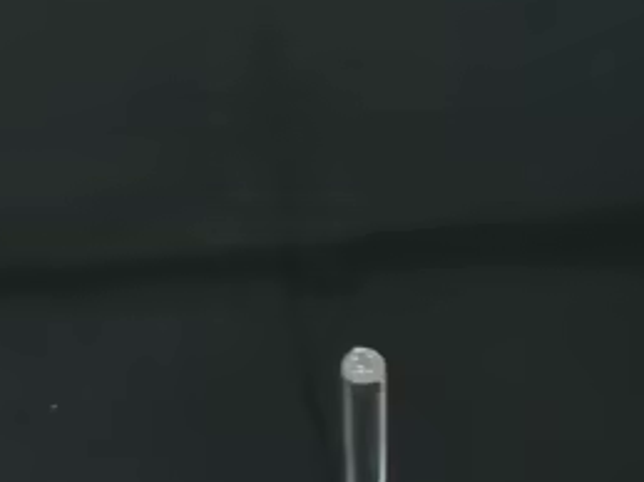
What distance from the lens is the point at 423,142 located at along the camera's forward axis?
69.6 centimetres

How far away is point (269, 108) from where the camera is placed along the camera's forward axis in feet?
2.345

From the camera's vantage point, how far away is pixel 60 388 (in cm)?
58.7

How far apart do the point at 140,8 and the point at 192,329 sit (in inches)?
8.91

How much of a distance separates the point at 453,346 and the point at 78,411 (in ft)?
0.493

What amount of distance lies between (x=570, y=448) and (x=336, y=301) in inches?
4.47

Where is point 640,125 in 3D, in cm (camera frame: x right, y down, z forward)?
(14.4, -5.2, 70.6)

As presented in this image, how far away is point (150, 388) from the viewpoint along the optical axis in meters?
0.588

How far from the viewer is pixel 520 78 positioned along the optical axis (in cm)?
73.1

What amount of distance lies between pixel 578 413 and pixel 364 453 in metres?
0.311

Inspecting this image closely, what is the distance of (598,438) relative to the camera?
0.574 m

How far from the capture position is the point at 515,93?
724mm

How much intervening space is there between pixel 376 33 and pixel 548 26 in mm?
84

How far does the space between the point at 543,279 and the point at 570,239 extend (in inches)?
1.09

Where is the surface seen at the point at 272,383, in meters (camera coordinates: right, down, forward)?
(-0.019, 0.056, 0.591)

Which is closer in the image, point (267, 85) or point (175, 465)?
point (175, 465)

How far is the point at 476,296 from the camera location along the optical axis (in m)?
0.627

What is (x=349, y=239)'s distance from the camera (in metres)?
0.650

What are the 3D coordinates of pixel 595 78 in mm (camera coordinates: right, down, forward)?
(128, -77, 732)
